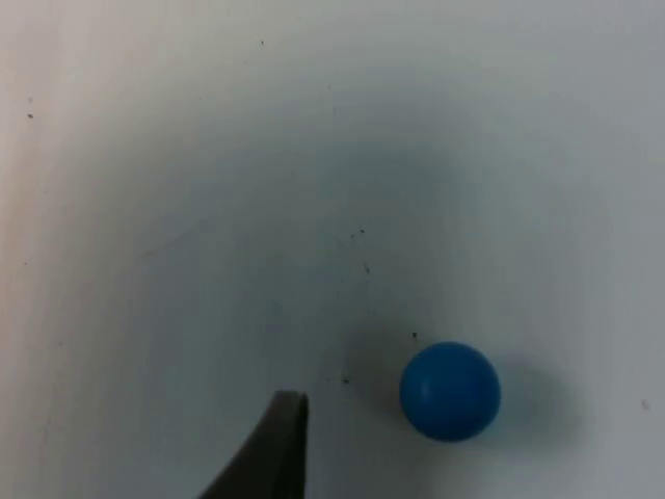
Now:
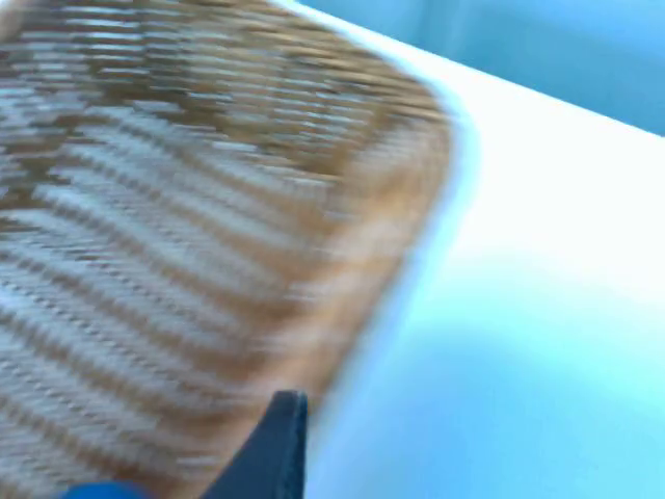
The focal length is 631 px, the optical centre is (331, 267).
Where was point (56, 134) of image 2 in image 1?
out of view
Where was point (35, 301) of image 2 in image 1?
out of view
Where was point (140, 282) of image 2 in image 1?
out of view
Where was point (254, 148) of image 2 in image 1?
out of view
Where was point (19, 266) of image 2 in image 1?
out of view
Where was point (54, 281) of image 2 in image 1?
out of view
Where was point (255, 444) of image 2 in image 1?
on the gripper
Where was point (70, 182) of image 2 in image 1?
out of view
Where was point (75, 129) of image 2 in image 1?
out of view
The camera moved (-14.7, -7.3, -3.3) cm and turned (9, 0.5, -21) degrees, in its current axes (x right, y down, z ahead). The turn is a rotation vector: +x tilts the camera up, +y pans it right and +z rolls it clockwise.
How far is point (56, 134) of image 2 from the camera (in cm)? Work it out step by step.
Same point in image 1: out of view, so can't triangulate
Depth by eye ≈ 42.8 cm
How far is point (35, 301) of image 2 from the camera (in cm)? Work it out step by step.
Same point in image 1: out of view, so can't triangulate
Depth by eye ≈ 38.4 cm
